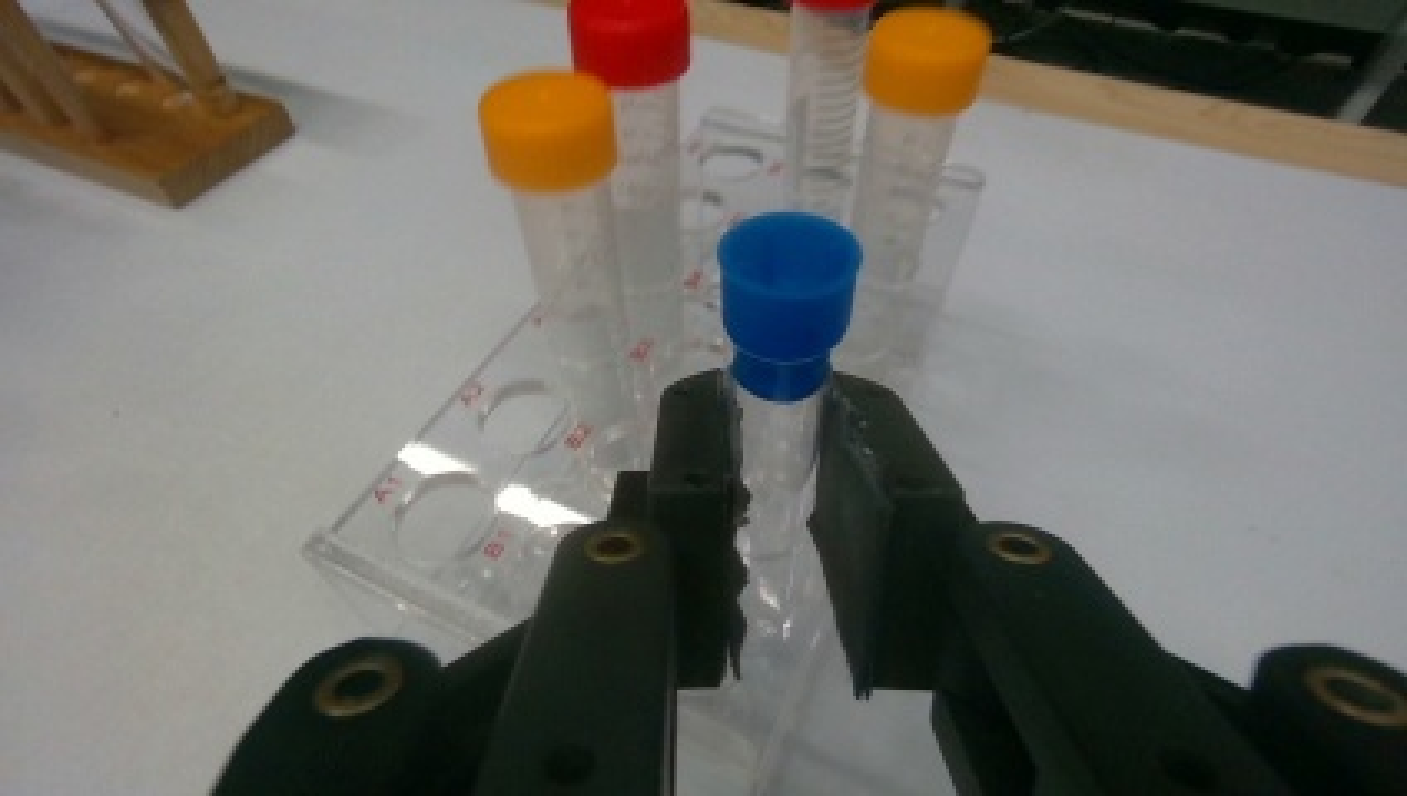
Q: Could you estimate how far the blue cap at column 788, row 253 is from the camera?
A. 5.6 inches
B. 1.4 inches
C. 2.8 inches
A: C.
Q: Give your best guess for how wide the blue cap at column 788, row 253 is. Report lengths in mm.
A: 12 millimetres
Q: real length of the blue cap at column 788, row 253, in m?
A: 0.020 metres
